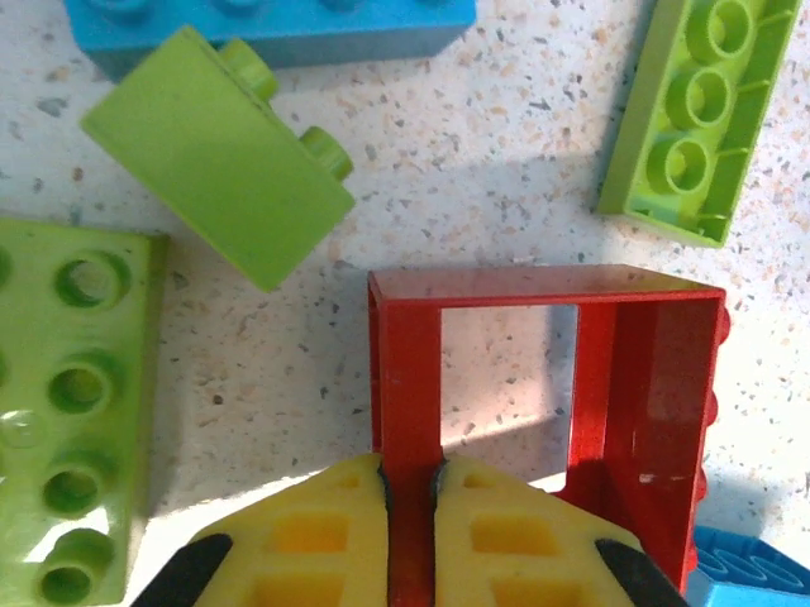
Input: will need to grip the lime green brick at (190, 123), how wide is it
Output: 0.7 in
Input: how far away is the lime green brick at (190, 123) from the camera in this shot
Output: 2.5 in
Input: What is the direct line distance between the lime green brick at (190, 123) and the short blue brick at (294, 32)?
Output: 1.0 in
